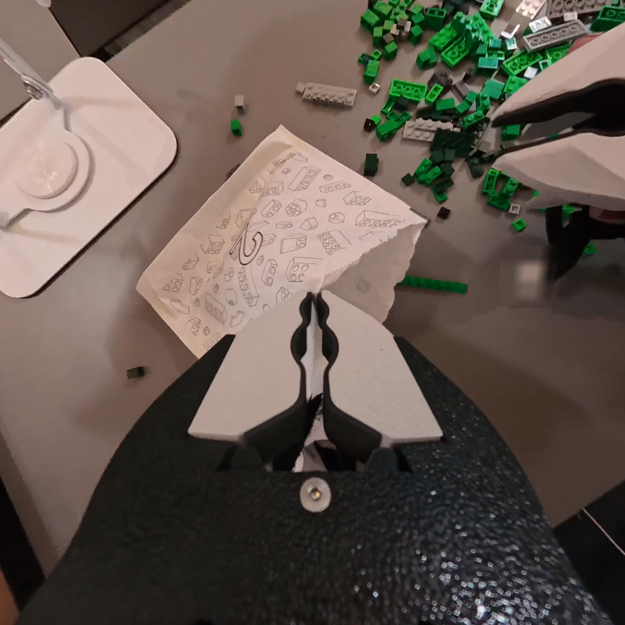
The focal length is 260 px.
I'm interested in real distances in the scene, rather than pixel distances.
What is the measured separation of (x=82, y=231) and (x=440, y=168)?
33.7 centimetres

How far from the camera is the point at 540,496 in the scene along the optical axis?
7.77 inches

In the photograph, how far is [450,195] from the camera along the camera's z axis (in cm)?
22.9

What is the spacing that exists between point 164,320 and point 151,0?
34.4cm

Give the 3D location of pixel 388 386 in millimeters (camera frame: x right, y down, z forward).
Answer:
(22, 22, 76)

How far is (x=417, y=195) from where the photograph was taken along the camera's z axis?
23.2cm

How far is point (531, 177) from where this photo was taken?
107 millimetres

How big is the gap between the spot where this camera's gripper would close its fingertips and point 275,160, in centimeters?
15.6

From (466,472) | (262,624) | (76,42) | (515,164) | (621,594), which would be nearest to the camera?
(262,624)

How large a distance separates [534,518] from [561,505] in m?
0.229

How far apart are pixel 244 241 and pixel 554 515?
31.6cm

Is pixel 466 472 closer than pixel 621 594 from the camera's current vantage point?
Yes

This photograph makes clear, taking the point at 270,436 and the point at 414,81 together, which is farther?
the point at 414,81

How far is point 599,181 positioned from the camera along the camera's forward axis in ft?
0.323

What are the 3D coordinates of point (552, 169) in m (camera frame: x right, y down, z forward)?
(0.094, -0.056, 0.102)

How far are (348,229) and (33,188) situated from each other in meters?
0.314

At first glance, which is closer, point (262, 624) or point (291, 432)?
point (262, 624)

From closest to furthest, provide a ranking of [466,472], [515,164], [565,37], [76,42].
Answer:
[466,472]
[515,164]
[565,37]
[76,42]

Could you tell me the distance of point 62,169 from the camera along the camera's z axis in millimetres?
254

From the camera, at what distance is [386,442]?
63 mm

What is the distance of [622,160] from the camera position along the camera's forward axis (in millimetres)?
94

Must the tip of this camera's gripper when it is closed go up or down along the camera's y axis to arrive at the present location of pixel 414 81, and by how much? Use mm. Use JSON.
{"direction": "up", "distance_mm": 205}

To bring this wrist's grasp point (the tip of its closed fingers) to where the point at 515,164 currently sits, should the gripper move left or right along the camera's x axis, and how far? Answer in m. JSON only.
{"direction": "right", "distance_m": 0.082}

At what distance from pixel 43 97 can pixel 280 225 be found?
0.305m

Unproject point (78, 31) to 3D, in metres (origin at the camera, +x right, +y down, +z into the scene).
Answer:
(-0.252, -0.302, 0.282)

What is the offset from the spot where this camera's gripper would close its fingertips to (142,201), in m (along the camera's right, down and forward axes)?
(-0.166, -0.098, 0.111)

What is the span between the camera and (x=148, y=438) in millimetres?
62
